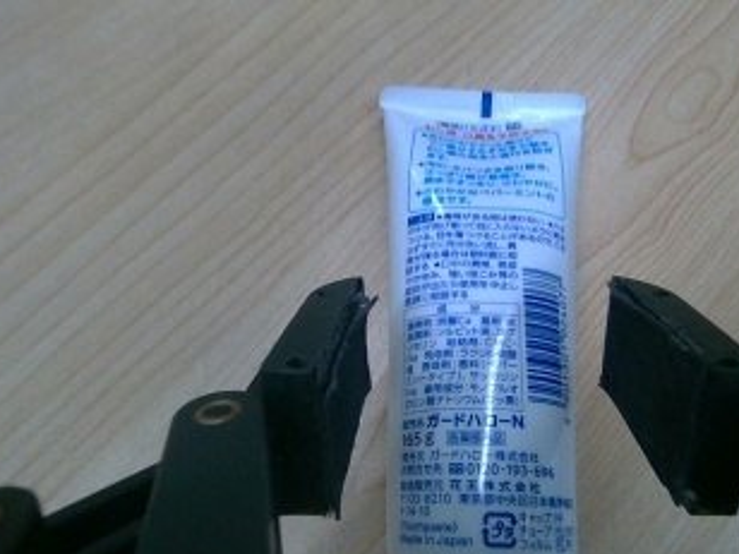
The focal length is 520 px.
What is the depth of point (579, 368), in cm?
14.1
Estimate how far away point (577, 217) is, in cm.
15.4
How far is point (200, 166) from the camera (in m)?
0.16
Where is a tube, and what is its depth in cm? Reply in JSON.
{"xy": [481, 348], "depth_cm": 11.2}
